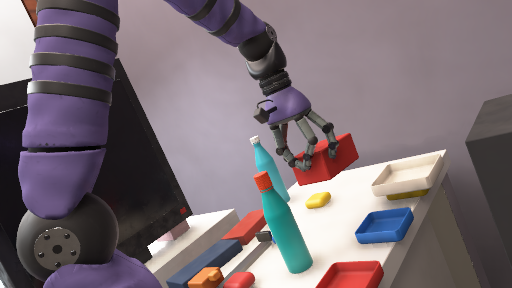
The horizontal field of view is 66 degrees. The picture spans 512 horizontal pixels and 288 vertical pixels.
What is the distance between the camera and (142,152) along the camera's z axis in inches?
44.06

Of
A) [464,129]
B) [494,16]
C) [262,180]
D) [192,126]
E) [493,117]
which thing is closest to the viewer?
[493,117]

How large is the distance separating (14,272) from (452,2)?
3.899 ft

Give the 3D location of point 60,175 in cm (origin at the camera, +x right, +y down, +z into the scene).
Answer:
(-22.0, 3.5, 44.5)

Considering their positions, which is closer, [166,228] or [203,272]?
[203,272]

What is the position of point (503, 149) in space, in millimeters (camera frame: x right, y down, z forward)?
(269, 6, 431)

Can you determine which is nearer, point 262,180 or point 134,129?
point 262,180

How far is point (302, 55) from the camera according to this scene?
127.7 cm

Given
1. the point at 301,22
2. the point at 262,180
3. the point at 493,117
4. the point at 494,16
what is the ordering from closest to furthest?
the point at 493,117 < the point at 262,180 < the point at 494,16 < the point at 301,22

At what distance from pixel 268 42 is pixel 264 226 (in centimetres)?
54.0

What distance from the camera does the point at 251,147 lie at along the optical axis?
154.3 centimetres

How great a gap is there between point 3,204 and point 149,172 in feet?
1.208

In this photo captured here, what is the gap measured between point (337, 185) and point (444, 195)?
0.281m

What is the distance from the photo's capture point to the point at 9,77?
5.040ft

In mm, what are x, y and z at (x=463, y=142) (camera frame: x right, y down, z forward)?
(573, -4, 1093)

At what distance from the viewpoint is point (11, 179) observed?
2.833 feet

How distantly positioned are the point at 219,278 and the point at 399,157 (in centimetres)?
70.4

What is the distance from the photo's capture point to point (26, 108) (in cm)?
92.0

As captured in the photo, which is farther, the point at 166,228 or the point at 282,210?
the point at 166,228

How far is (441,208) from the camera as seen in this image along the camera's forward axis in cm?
103.3

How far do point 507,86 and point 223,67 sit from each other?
2.978 ft

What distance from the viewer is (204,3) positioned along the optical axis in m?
0.615

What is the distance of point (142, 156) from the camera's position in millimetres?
1116
